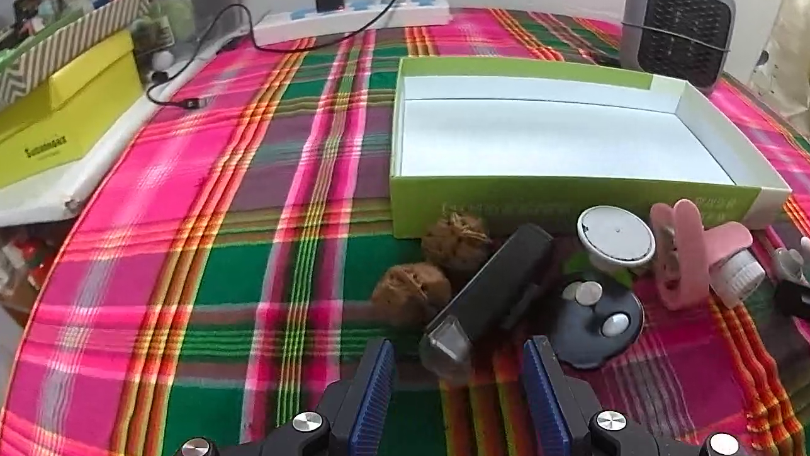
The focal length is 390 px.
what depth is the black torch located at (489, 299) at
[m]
That's 0.13 m.
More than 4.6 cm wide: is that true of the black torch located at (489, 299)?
no
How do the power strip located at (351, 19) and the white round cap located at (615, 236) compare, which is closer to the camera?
It's the white round cap.
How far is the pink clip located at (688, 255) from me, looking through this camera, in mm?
The camera is 147 mm from the pink clip located at (688, 255).
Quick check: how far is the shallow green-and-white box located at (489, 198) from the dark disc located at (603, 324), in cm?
Straight line: 8 cm.
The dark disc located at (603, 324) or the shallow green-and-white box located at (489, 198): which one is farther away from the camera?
The shallow green-and-white box is the farther one.
